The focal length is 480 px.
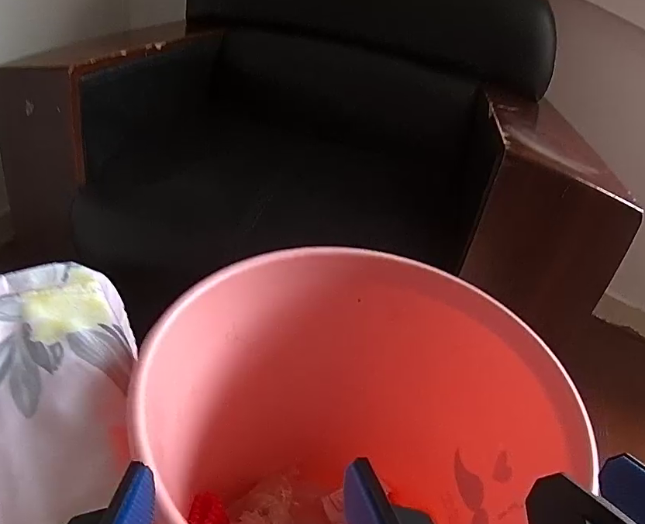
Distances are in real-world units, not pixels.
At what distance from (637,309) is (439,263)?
101.2 cm

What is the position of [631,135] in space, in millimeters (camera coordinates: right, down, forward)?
(786, -355, 1000)

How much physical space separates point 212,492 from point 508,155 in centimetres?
41.9

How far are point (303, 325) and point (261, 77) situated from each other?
782mm

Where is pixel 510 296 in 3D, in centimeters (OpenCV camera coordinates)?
(22.6, 3.3, 54.2)

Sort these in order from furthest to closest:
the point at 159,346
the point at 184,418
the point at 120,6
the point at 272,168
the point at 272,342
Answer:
the point at 120,6 → the point at 272,168 → the point at 272,342 → the point at 184,418 → the point at 159,346

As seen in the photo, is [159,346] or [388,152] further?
[388,152]

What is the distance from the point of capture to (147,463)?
14.9cm

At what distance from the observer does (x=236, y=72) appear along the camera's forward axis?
95.0cm

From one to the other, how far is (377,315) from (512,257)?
0.929ft

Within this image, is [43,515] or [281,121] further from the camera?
[281,121]

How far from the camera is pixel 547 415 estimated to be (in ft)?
0.767

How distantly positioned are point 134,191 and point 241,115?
15.54 inches

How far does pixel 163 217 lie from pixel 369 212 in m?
0.300

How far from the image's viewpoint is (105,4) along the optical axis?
3.797ft

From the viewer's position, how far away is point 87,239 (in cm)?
63.2

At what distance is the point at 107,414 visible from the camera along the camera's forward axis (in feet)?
0.626

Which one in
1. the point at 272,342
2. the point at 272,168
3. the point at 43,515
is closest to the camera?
the point at 43,515

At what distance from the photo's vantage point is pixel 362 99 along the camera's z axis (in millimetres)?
917

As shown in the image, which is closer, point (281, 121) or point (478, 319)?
point (478, 319)

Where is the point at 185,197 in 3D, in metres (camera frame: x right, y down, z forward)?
(-0.192, -0.096, 0.662)

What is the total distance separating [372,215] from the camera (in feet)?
2.315

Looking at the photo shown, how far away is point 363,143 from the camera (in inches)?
36.82
